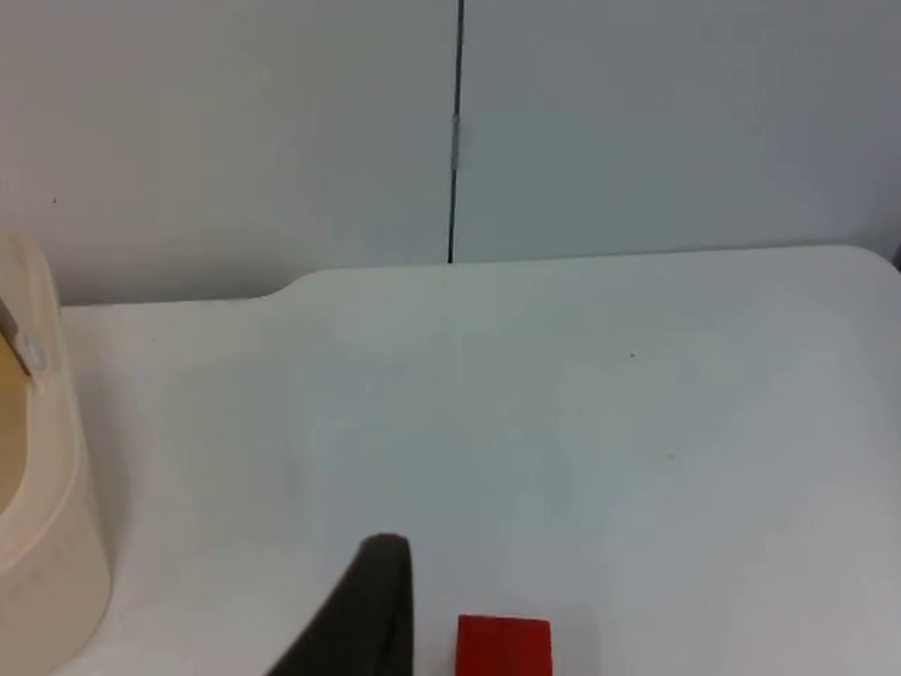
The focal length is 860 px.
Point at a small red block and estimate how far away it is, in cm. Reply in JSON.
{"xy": [503, 649], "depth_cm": 44.0}
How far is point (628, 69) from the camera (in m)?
0.565
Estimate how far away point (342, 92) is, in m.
0.554
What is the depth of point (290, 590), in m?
0.506
